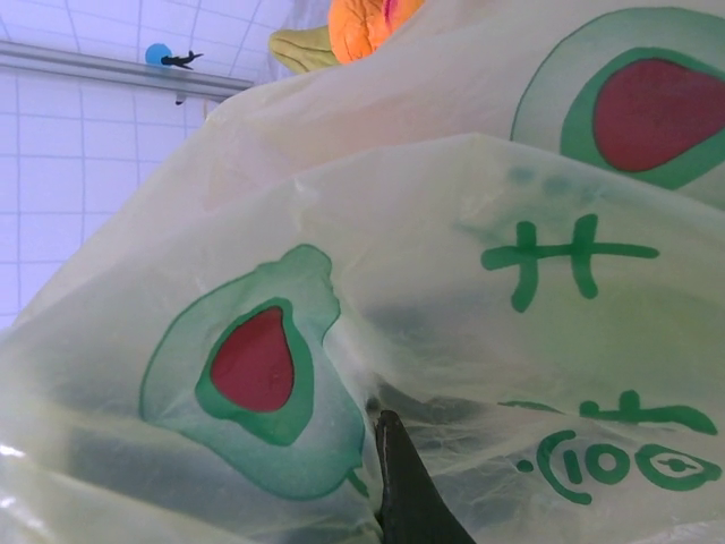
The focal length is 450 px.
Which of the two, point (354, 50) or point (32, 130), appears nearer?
point (354, 50)

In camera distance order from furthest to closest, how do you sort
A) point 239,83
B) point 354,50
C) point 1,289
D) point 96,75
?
point 239,83, point 96,75, point 1,289, point 354,50

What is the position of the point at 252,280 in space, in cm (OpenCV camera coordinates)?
(-2.8, 0.2, 11.0)

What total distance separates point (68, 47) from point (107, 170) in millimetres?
196

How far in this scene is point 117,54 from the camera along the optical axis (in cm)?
73.1

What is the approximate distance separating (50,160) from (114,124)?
118 millimetres

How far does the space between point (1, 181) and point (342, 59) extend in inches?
25.32

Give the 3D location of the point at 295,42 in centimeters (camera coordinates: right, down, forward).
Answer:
(-6.2, -20.0, 38.4)

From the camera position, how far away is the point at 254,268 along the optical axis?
11.2cm

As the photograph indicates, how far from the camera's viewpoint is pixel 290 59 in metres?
0.393

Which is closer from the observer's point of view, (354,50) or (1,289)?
(354,50)

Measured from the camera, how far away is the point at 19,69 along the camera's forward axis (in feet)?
2.284

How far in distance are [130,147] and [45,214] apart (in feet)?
0.571

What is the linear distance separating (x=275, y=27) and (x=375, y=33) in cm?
45.9

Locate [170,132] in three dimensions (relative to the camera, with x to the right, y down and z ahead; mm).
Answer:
(-356, -255, 800)

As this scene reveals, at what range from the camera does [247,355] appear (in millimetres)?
98

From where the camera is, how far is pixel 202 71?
31.62 inches

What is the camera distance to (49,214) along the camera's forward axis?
70.3 cm

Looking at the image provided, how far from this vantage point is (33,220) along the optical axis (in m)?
0.693

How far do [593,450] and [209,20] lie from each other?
756 mm

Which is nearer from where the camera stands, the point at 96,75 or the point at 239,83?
the point at 96,75

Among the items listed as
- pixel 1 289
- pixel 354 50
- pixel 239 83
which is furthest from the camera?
pixel 239 83

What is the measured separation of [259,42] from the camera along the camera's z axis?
0.728m
